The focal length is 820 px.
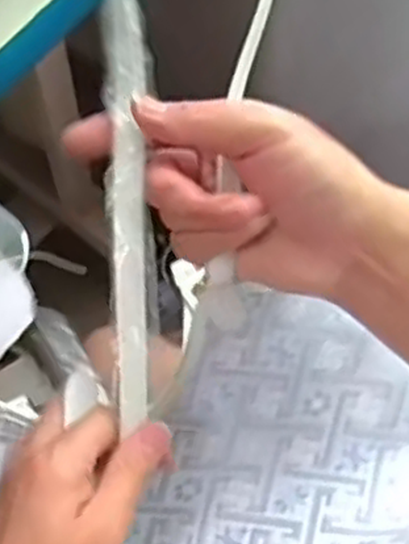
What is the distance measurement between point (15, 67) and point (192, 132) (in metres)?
0.26

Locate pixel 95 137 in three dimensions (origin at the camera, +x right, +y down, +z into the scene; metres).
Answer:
(-0.054, -0.066, 0.410)

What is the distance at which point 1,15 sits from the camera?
59.6 cm

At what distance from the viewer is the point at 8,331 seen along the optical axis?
36.3 cm

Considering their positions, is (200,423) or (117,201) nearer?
(117,201)

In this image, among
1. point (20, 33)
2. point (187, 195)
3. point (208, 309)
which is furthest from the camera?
point (20, 33)

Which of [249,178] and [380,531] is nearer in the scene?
[249,178]

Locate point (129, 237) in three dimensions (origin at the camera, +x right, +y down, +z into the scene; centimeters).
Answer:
(-3.7, -1.7, 40.7)

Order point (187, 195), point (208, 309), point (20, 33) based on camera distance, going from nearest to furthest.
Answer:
point (187, 195), point (208, 309), point (20, 33)

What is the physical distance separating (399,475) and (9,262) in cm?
27.7

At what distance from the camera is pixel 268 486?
50.4 centimetres

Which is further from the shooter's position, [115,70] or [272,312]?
[272,312]

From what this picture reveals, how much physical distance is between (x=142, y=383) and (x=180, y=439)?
8.6 cm

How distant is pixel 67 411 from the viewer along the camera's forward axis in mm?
430

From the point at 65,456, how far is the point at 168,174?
0.479 ft

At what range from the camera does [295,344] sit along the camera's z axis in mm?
493

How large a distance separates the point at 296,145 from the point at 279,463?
210mm

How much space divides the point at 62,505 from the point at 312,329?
18.9cm

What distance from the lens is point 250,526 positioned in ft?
1.64

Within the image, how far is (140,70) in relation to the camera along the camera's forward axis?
40.7 cm

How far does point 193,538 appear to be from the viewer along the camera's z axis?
50.0 centimetres

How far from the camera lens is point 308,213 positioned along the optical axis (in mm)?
398

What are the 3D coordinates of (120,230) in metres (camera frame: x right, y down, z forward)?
(-0.042, -0.020, 0.407)
